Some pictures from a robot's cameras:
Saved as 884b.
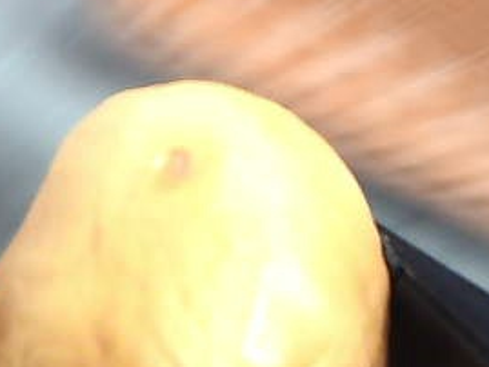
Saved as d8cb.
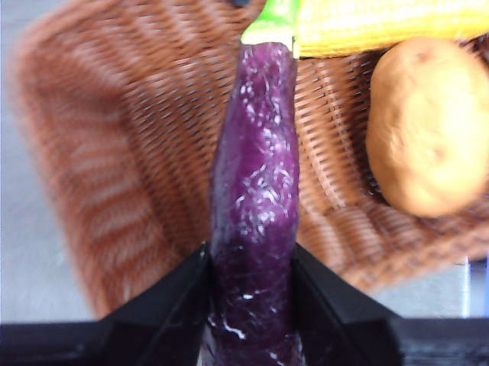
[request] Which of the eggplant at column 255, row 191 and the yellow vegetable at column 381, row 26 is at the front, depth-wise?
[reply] In the comparison between the eggplant at column 255, row 191 and the yellow vegetable at column 381, row 26, the closer to the camera is the eggplant.
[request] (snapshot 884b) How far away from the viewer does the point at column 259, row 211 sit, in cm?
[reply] The estimated depth of the point at column 259, row 211 from the camera is 9.5cm.
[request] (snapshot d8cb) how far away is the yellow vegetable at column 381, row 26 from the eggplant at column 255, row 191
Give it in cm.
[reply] Taking depth into account, the eggplant at column 255, row 191 and the yellow vegetable at column 381, row 26 are 15.4cm apart.
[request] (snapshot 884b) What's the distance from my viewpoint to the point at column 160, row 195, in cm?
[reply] The range from the camera to the point at column 160, row 195 is 9.6cm.
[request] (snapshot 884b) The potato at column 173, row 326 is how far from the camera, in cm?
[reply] From the lens, the potato at column 173, row 326 is about 8.7cm away.
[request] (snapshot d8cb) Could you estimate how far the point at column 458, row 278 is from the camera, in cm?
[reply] The estimated depth of the point at column 458, row 278 from the camera is 24.1cm.
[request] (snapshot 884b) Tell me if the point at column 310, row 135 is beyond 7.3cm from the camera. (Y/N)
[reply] Y
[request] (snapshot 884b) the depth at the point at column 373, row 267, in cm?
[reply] The point at column 373, row 267 has a depth from the camera of 10.9cm.
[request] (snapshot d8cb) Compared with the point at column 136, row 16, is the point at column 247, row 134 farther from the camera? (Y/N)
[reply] N
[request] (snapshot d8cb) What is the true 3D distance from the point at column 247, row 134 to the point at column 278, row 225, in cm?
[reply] The point at column 278, row 225 lies at a distance from the point at column 247, row 134 of about 2.7cm.
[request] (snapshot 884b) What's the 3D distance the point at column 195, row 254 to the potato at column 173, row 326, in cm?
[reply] Between the point at column 195, row 254 and the potato at column 173, row 326, the distance is 0.8cm.
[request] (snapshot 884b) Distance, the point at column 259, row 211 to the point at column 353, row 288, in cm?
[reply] The point at column 259, row 211 and the point at column 353, row 288 sit about 1.5cm from each other.
